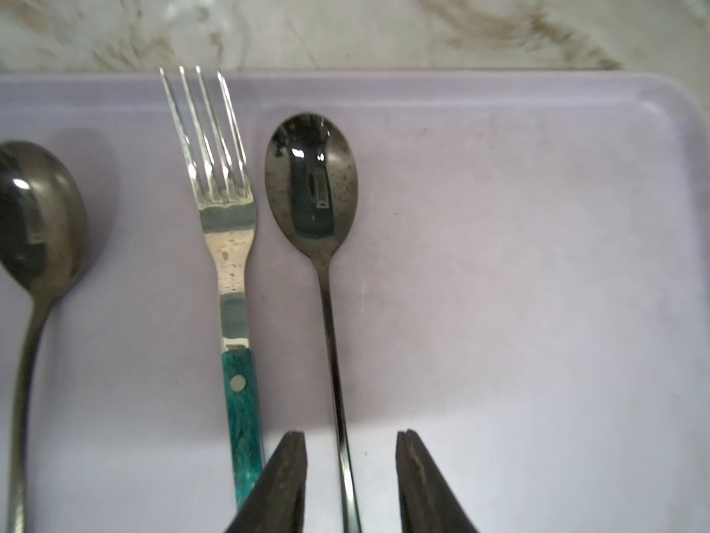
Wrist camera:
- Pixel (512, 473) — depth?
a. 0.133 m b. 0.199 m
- a
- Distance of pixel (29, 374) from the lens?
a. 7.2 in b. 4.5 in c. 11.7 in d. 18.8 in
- b
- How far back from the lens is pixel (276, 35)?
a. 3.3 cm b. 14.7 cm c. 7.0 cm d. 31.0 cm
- b
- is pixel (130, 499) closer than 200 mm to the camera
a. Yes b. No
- a
